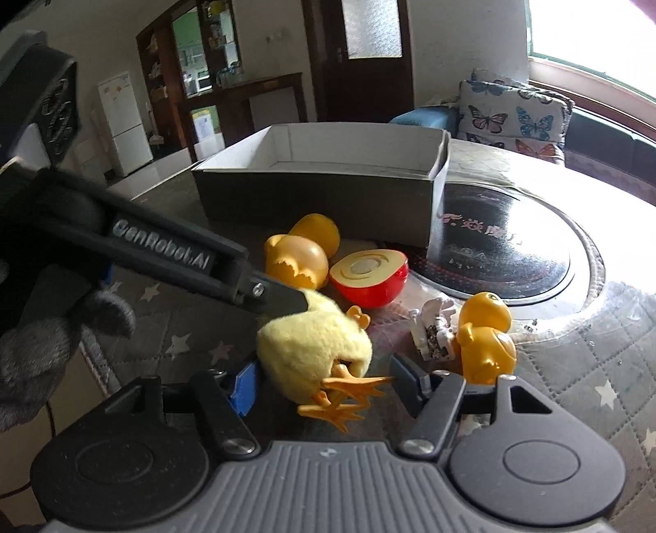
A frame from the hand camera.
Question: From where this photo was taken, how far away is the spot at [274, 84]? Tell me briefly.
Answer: Somewhere near 198.8 centimeters.

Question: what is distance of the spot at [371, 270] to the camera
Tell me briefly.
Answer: The spot at [371, 270] sits about 21.8 centimeters away.

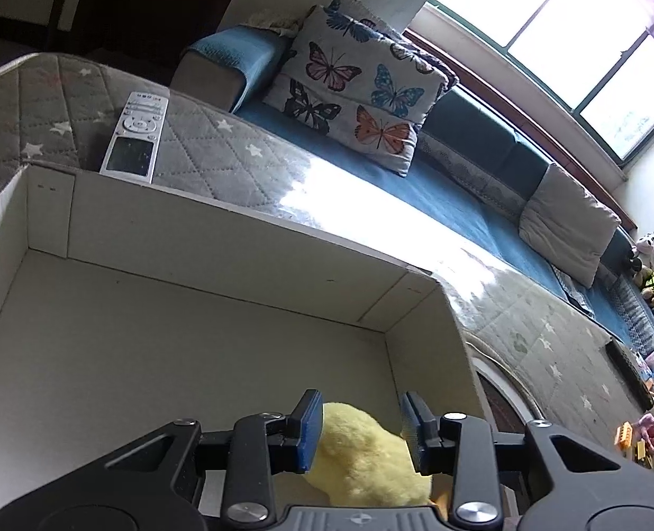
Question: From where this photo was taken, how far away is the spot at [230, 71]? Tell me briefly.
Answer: Somewhere near 96.6 centimeters.

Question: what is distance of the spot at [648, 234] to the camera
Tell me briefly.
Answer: The spot at [648, 234] sits about 199.6 centimeters away.

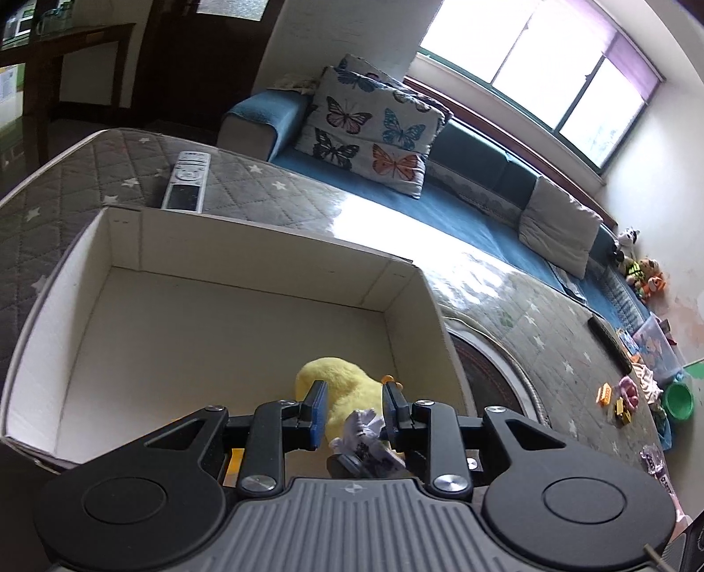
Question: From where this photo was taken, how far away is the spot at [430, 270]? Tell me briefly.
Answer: Somewhere near 44.4 centimeters.

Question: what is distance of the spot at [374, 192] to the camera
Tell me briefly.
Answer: The spot at [374, 192] sits about 133.3 centimeters away.

